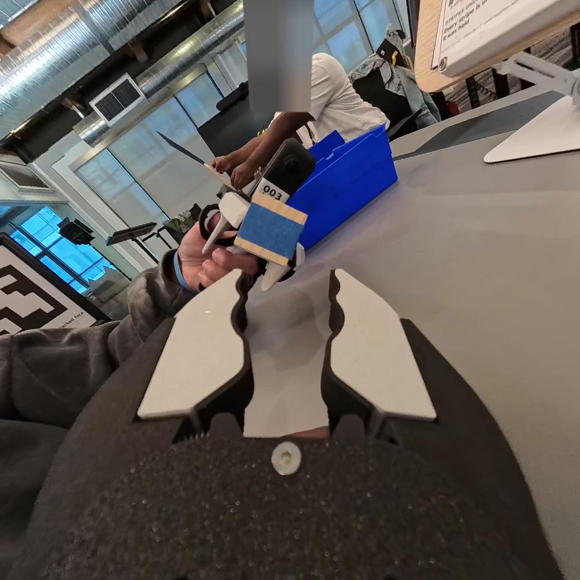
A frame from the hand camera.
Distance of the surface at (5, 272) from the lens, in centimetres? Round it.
56 centimetres
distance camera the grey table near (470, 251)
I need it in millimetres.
221 millimetres
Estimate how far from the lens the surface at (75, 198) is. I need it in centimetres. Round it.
417 centimetres
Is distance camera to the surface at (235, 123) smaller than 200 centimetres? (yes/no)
no
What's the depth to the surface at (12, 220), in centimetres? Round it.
371 centimetres
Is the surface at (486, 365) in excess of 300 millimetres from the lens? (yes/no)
no
